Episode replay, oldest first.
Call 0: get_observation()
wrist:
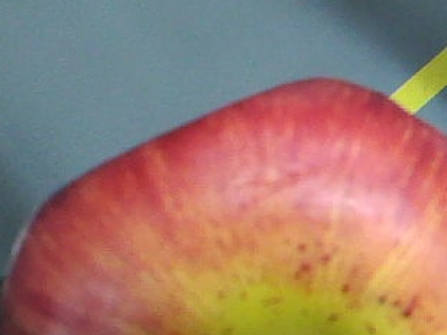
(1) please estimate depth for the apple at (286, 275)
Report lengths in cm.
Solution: around 8.3 cm
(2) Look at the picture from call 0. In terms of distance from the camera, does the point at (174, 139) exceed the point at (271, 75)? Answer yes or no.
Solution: no
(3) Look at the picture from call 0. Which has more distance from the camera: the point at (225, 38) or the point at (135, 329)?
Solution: the point at (225, 38)
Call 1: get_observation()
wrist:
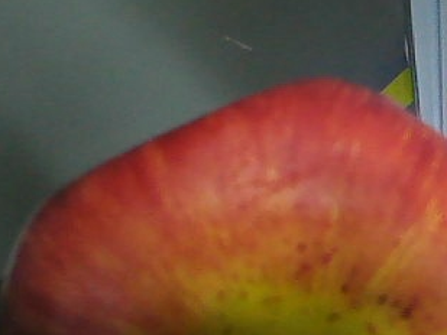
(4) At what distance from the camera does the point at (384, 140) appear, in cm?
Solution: around 8.4 cm
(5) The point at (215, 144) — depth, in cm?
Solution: around 8.5 cm
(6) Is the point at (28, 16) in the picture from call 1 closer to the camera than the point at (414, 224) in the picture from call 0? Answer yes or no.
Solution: no
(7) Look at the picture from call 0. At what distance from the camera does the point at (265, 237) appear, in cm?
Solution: around 8.3 cm
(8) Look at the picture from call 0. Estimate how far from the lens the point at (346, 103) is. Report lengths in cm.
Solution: around 9.0 cm
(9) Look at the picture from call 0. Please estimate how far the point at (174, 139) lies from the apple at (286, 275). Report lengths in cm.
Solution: around 2.2 cm
